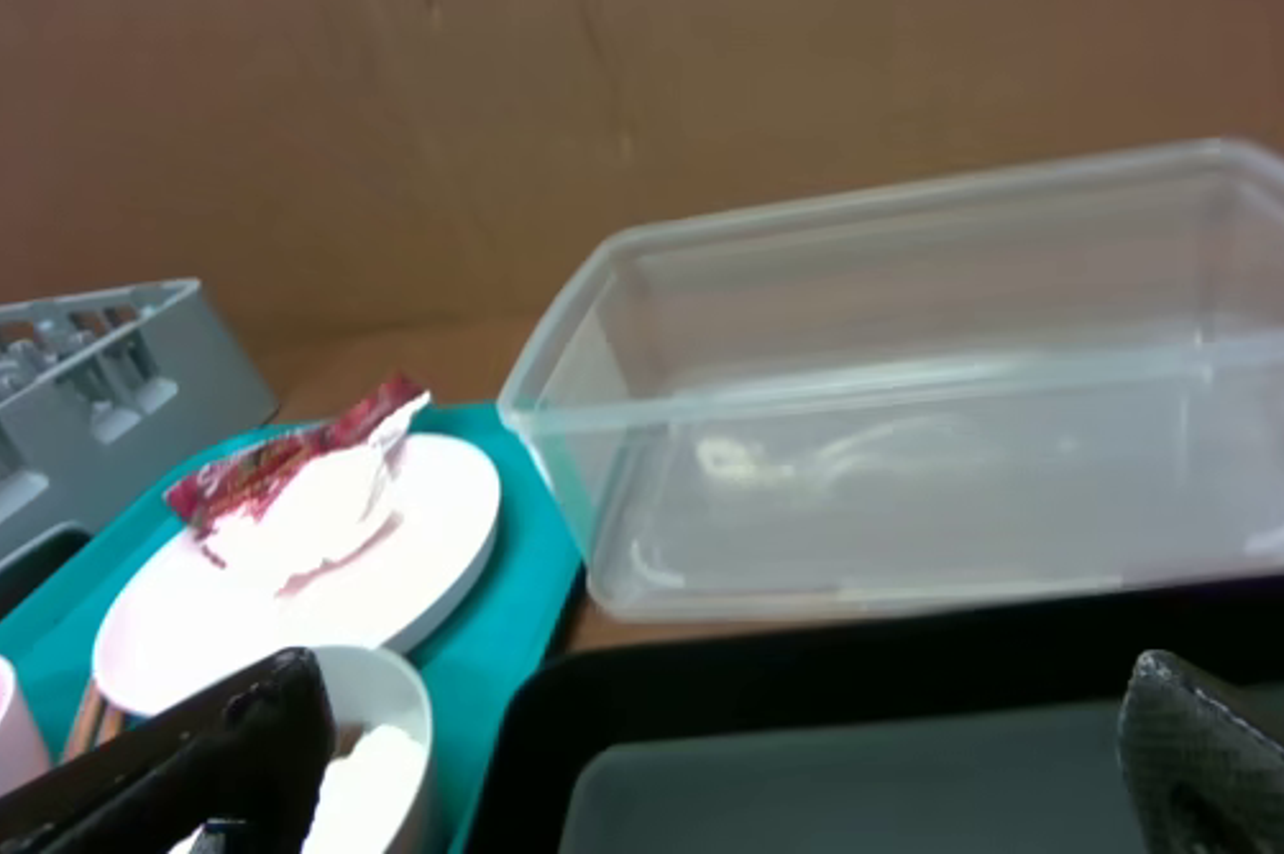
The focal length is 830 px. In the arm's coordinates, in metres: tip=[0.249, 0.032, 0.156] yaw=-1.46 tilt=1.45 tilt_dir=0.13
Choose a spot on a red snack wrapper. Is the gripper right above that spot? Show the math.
Red snack wrapper: pixel (236, 484)
Spot straight below the gripper: below the image
Offset right in the image ≈ -0.283 m
Offset up in the image ≈ 0.274 m
Image right, in the arm's axes = (cos(yaw), sin(yaw)) = (cos(-1.46), sin(-1.46)) = (0.111, -0.994)
Image up, in the arm's axes = (-sin(yaw), cos(yaw)) = (0.994, 0.111)
Move = offset right × image right + offset up × image up = -0.283 × (0.111, -0.994) + 0.274 × (0.994, 0.111) = (0.241, 0.312) m
Target = tip + move = (0.249, 0.032) + (0.241, 0.312) = (0.490, 0.344) m
Length of the move = √(0.241² + 0.312²) = 0.394 m
Lined up (within 0.02 m)? 0.394 ≥ 0.02, so no
